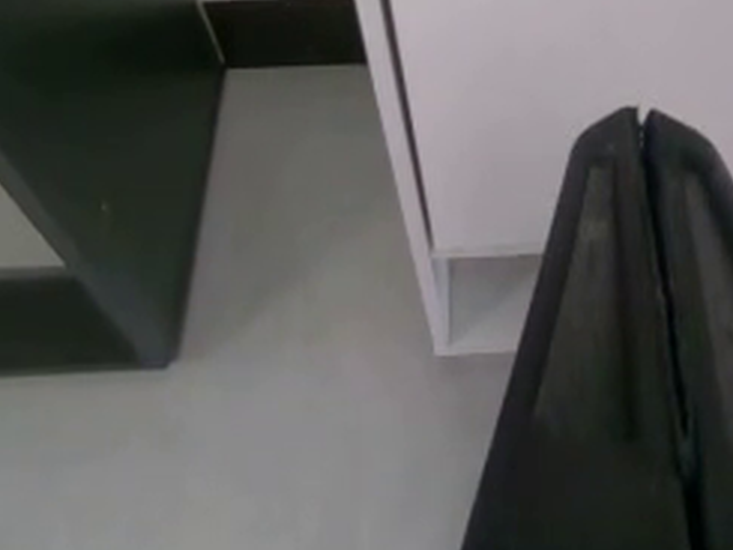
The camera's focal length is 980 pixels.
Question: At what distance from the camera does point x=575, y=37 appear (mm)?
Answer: Depth: 375mm.

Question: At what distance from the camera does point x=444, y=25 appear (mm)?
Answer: Depth: 373mm.

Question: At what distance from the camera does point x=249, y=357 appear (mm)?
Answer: Depth: 649mm.

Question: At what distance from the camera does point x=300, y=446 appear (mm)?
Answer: Depth: 614mm.

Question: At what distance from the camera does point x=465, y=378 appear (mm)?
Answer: Depth: 619mm.

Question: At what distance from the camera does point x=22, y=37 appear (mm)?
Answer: Depth: 474mm.

